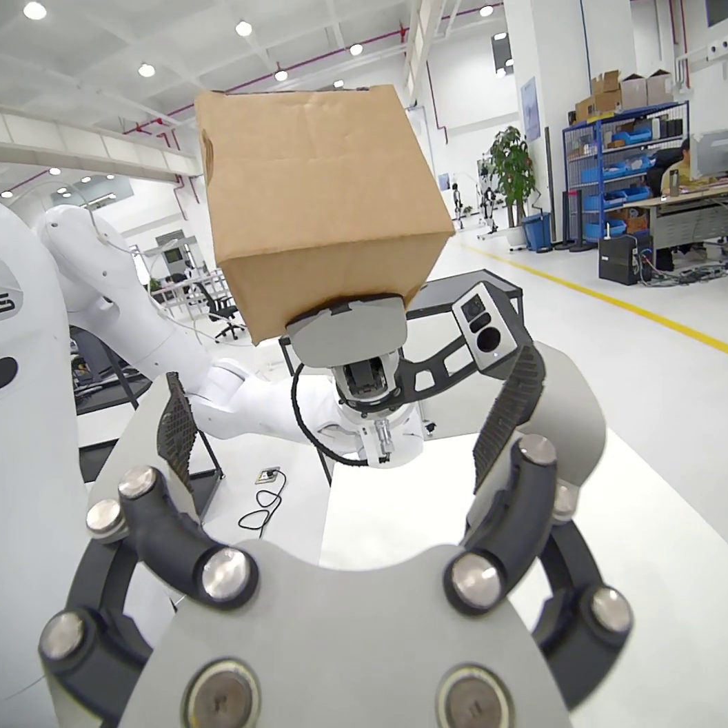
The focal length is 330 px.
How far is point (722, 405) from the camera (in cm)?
143.4
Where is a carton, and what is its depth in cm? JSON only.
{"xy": [316, 180], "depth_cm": 11.1}
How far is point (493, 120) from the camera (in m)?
5.957
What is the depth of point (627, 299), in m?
2.748
